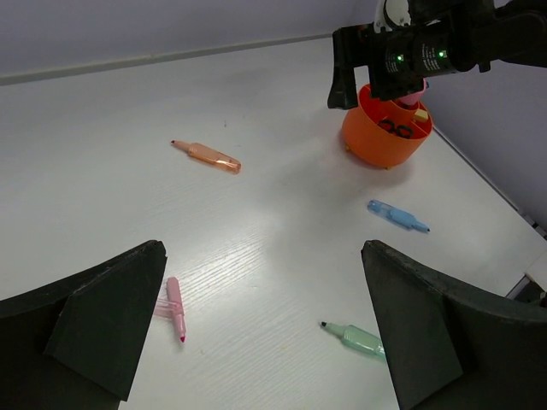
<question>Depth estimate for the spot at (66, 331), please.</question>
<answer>From the lens, the spot at (66, 331) is about 3.2 inches away.</answer>
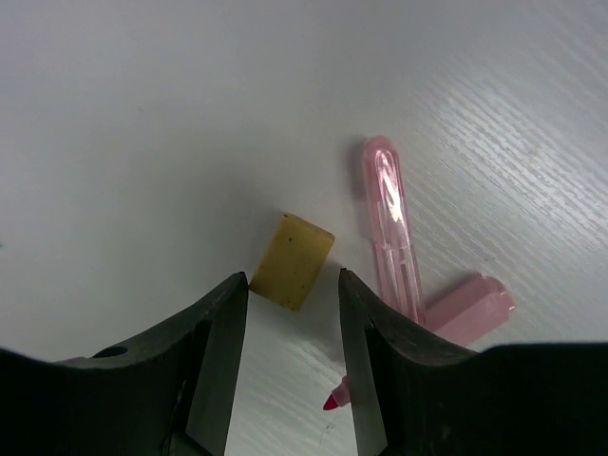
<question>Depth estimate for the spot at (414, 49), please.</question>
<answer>From the lens, the spot at (414, 49) is about 5.2 inches away.</answer>
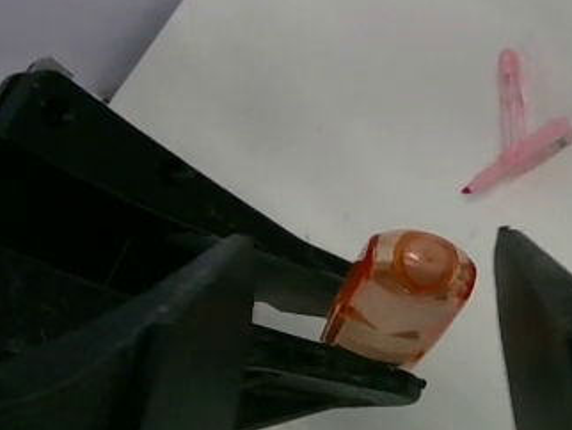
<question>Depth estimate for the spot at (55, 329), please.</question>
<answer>From the lens, the spot at (55, 329) is about 6.9 inches away.</answer>
